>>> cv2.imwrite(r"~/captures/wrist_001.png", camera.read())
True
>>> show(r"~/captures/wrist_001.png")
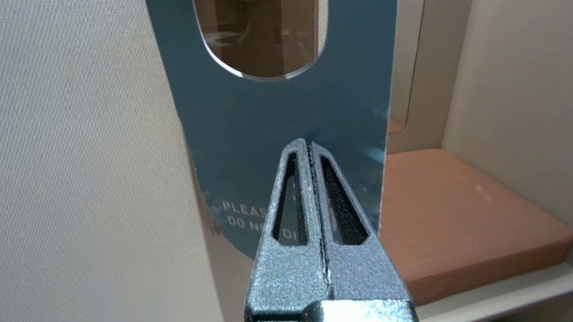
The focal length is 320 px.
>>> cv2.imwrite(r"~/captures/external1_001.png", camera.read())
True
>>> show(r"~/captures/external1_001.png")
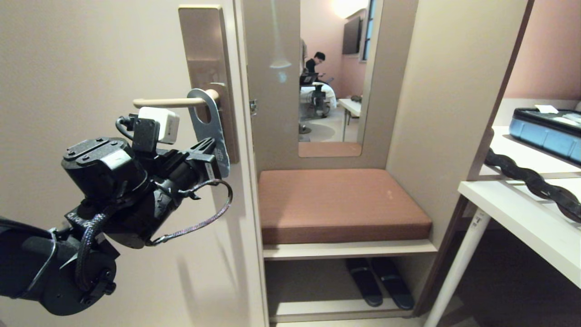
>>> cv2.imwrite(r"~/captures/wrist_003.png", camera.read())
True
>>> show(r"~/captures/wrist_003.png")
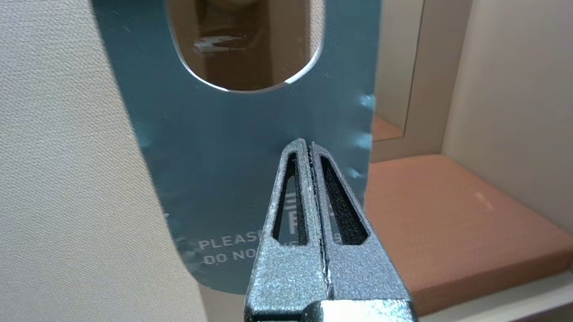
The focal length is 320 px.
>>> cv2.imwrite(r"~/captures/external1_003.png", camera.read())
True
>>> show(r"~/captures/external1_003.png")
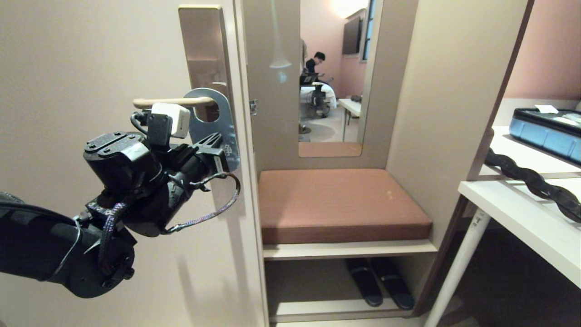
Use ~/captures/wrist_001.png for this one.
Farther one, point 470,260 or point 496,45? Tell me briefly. Point 496,45 is the farther one.
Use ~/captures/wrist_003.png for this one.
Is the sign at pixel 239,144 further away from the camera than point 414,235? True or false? false
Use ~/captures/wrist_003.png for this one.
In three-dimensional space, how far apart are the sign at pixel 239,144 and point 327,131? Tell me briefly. Roughly 3.4 cm in a straight line.
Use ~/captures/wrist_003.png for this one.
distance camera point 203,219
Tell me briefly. The depth is 13.2 cm.
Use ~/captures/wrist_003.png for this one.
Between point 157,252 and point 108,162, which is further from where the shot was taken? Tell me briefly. Point 157,252 is the farther one.
